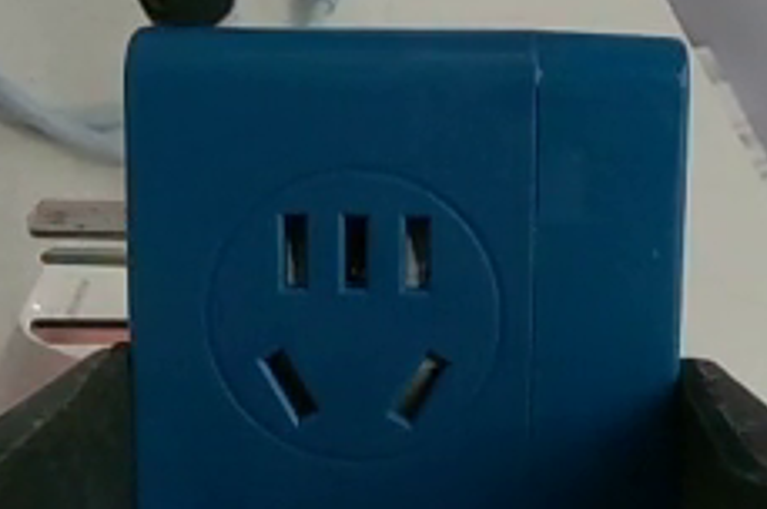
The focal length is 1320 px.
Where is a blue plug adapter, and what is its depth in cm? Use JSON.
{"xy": [410, 236], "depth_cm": 13.5}
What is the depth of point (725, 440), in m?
0.116
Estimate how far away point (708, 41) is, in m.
0.719
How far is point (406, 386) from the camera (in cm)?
13.4
